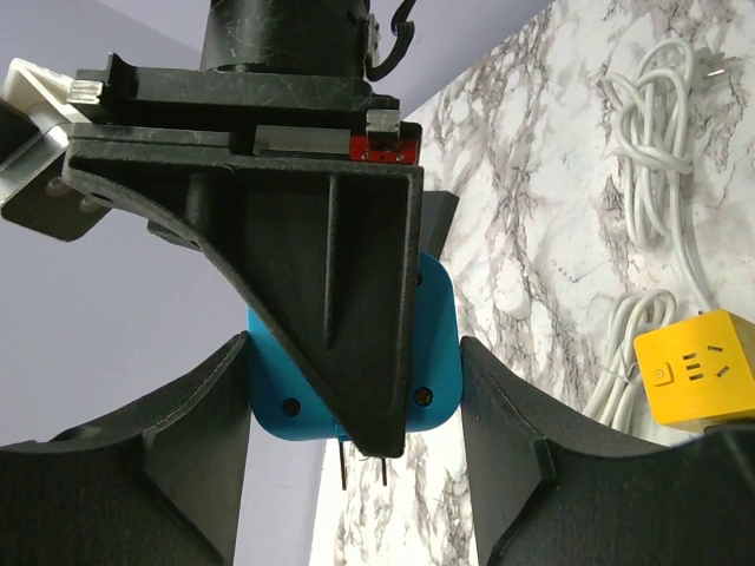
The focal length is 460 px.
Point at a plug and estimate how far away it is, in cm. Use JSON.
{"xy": [696, 362], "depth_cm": 27.3}
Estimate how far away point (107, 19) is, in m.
0.717
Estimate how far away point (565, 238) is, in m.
0.485
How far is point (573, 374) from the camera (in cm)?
43.5
